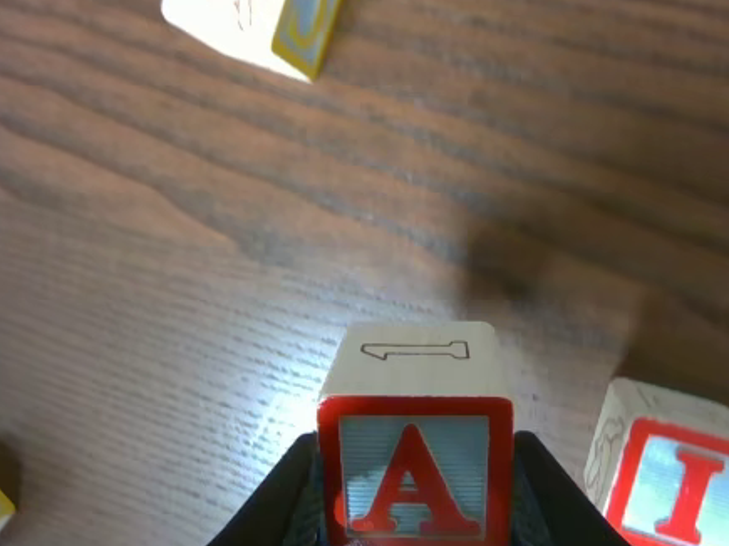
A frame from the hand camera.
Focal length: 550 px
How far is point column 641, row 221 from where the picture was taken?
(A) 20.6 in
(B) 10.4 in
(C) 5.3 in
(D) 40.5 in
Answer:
C
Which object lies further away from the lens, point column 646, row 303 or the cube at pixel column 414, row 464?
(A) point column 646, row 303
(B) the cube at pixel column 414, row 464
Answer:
A
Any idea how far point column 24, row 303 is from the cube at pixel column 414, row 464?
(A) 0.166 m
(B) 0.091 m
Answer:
A
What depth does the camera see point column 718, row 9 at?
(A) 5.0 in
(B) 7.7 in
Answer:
A
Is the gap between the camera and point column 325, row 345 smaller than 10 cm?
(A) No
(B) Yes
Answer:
A
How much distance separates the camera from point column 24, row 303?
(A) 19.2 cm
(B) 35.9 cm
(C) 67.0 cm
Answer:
A
